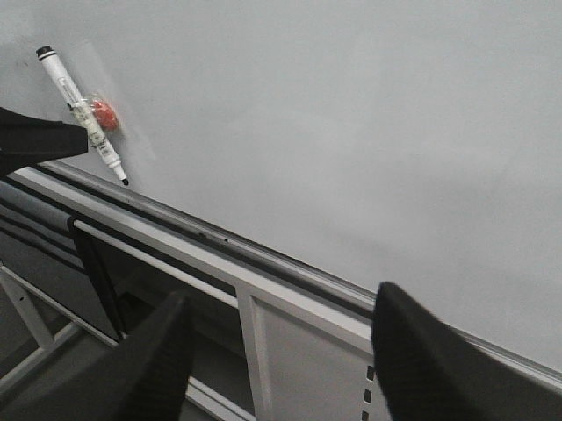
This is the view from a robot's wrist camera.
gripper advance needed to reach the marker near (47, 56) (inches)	12.5
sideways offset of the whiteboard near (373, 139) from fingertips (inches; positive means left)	-2.2
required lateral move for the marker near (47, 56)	left
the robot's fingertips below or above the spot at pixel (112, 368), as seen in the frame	above
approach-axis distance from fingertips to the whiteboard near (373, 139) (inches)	6.2
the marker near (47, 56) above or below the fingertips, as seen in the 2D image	above
